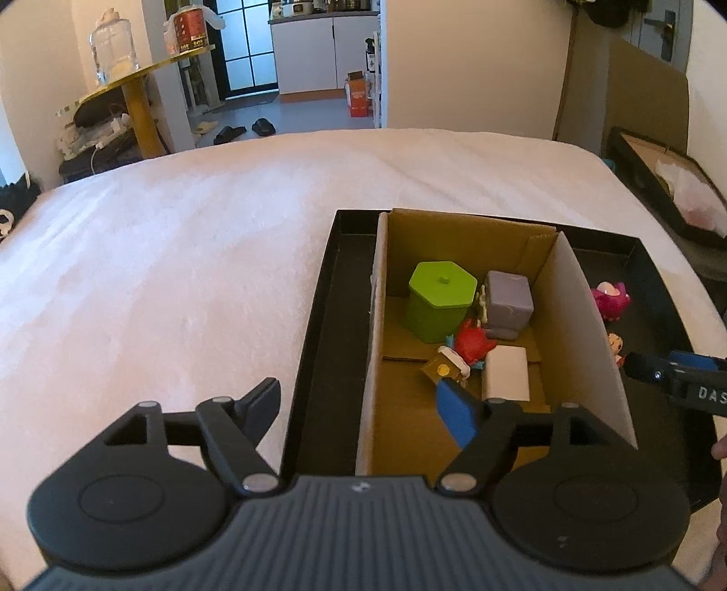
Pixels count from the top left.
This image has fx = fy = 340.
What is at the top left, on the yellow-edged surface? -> It is a large clear glass jar, next to a red can.
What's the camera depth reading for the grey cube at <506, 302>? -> Around 25.9cm
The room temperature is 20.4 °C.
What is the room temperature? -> The room temperature is 20.4 °C.
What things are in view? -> A box of blocks and small toys in a black tray on a pale surface, with a gripper in front and a glass jar and shoes in the background.
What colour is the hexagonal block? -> Green
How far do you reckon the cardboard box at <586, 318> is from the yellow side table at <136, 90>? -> Around 120.5cm
